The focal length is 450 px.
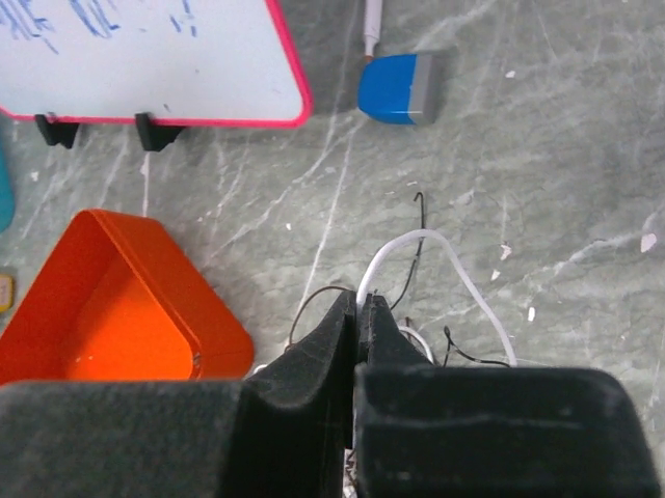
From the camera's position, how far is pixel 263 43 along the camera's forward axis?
10.87 inches

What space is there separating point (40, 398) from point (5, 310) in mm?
606

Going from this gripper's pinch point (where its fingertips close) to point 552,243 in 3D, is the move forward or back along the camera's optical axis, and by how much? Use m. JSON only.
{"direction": "forward", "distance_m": 0.108}

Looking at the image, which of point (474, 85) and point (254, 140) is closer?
point (474, 85)

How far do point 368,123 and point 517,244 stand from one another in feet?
0.456

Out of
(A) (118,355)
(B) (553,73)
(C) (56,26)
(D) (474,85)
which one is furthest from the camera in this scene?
(A) (118,355)

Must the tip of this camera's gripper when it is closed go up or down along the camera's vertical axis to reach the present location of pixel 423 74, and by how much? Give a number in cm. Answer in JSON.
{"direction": "up", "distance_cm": 13.2}

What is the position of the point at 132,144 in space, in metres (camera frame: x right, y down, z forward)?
(-0.192, -0.101, 0.458)

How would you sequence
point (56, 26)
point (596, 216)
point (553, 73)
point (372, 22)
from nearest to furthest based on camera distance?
point (596, 216)
point (553, 73)
point (372, 22)
point (56, 26)

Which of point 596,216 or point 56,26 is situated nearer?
point 596,216

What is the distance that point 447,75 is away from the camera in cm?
30.1

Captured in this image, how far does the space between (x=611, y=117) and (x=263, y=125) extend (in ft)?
0.748

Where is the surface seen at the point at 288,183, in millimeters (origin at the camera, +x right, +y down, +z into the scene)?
(-34, -52, 360)

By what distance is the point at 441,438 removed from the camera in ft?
0.098

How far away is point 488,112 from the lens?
28.4 centimetres

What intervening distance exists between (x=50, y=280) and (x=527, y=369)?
0.462 metres

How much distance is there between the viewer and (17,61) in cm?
43.2

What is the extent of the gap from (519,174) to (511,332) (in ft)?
0.321

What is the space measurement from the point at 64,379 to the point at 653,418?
19.65 inches

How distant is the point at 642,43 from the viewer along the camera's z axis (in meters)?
0.242

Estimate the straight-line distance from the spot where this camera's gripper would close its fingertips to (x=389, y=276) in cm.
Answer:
16.1

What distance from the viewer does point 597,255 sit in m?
0.244

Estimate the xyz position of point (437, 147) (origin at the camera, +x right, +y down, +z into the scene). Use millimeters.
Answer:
(72, -69, 299)

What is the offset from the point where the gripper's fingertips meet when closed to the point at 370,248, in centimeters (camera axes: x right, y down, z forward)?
(1.6, -1.8, 16.9)

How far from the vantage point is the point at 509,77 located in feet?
0.916

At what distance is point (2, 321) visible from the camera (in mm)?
537

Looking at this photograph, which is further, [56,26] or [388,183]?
[56,26]
